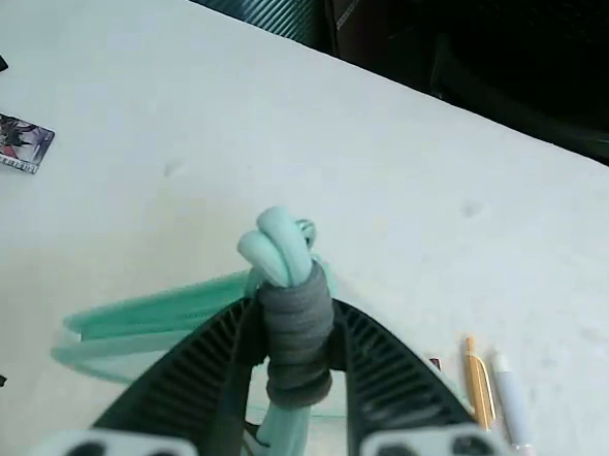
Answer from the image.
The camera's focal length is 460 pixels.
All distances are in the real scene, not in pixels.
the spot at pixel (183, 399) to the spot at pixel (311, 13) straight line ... 43 inches
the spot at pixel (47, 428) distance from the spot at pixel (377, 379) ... 13 inches
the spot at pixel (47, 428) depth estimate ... 13 inches
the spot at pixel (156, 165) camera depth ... 17 inches
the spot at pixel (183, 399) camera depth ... 4 inches
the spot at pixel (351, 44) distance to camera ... 45 inches
